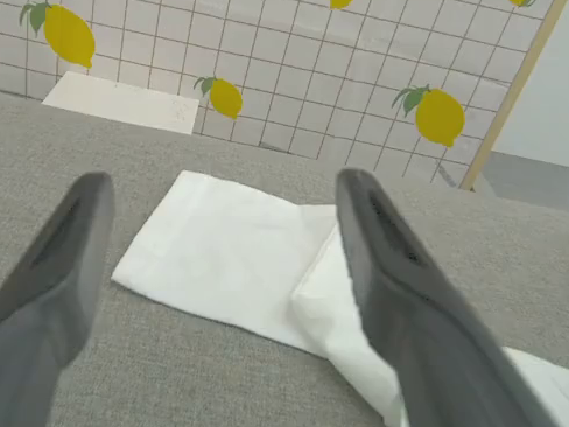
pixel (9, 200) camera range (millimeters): 286
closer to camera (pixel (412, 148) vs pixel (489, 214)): pixel (489, 214)
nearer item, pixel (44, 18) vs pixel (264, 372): pixel (264, 372)
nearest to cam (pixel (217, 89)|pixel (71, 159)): pixel (71, 159)
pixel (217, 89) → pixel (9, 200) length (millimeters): 648
